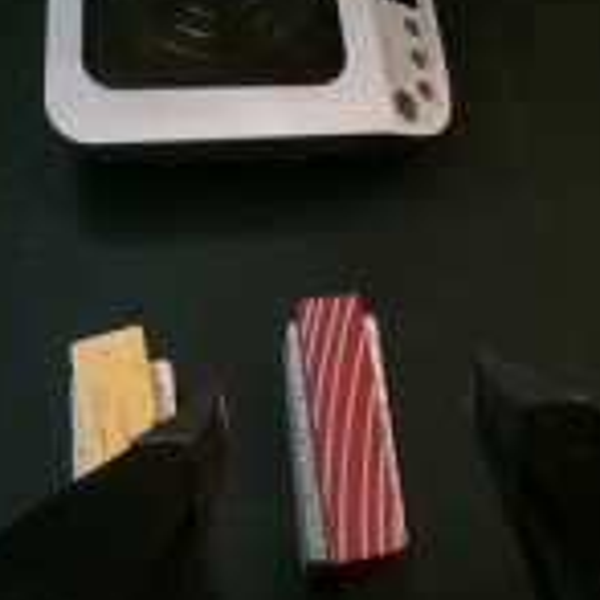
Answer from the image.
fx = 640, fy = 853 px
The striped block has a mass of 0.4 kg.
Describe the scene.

Two dark gripper fingers reach over a dark surface, with a red, white-striped block between them. A yellow-orange block with reddish marks sits to the left, partly hidden by a finger. At the top is part of a white appliance with a dark panel and round buttons.

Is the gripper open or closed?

The gripper is open.

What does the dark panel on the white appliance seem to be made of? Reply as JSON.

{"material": "glass"}

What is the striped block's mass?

0.4 kg

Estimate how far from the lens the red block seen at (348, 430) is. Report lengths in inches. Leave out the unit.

8.9

